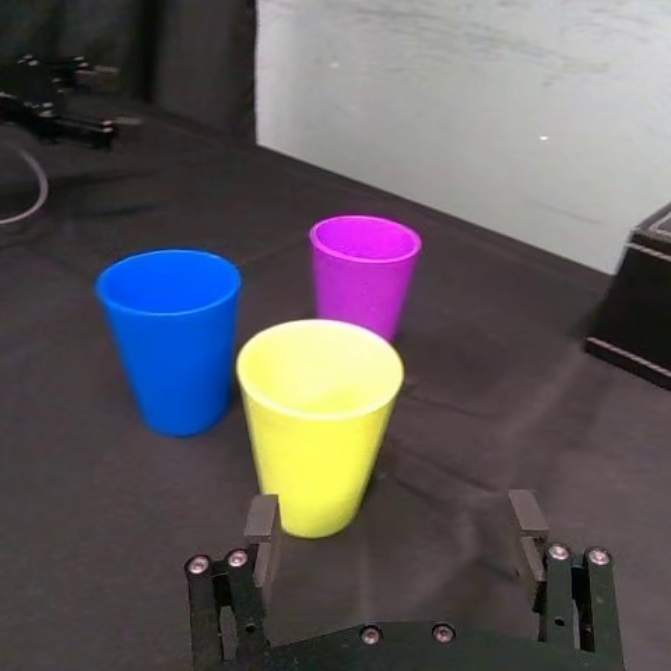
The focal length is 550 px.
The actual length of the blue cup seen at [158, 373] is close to 9.4 cm.
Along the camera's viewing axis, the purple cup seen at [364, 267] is 29.9 cm out.
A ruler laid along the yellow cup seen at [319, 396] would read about 9.1 cm.
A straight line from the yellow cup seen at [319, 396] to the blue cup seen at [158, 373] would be 7.6 cm long.
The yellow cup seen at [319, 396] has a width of 5.5 cm.
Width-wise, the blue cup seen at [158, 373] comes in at 5.7 cm.
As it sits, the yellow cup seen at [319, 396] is 8.3 cm tall.
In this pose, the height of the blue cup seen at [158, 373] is 8.2 cm.
